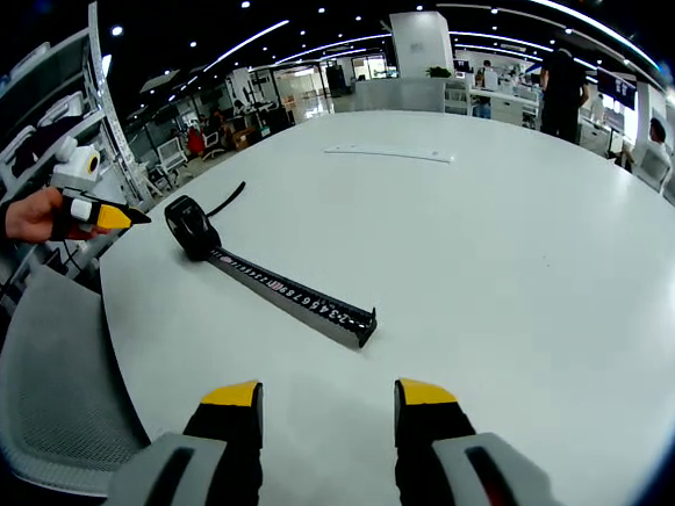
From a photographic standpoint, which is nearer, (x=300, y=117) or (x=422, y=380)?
(x=422, y=380)

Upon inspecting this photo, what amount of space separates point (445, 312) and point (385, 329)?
5.3 centimetres

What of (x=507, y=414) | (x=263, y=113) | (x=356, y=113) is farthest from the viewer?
(x=263, y=113)

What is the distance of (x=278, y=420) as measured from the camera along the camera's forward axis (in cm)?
14.2

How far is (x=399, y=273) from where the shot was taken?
23.1 cm

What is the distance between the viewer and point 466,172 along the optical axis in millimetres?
378

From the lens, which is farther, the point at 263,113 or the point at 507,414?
the point at 263,113

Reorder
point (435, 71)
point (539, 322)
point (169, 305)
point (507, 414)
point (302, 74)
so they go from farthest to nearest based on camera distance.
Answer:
1. point (302, 74)
2. point (435, 71)
3. point (169, 305)
4. point (539, 322)
5. point (507, 414)

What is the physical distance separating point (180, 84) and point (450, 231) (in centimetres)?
688.1

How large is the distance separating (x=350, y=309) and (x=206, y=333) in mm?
149

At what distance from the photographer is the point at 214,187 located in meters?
0.563

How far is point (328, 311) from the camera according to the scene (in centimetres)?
19.3

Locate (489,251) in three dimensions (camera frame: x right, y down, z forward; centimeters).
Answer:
(16.4, -0.4, 22.9)

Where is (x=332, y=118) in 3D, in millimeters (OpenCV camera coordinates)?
(-18, -593, 971)

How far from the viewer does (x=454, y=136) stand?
1.819 ft

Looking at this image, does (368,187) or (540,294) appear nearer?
(540,294)

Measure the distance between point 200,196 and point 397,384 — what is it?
612mm

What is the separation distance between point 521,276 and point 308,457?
0.243 m

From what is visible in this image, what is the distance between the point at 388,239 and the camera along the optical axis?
27.2 cm

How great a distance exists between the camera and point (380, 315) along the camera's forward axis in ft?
0.654

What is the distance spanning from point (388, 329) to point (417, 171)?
31.5 centimetres

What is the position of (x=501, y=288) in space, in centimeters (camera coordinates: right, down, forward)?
(15.4, 3.1, 19.2)

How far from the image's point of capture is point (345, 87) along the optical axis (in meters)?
4.967
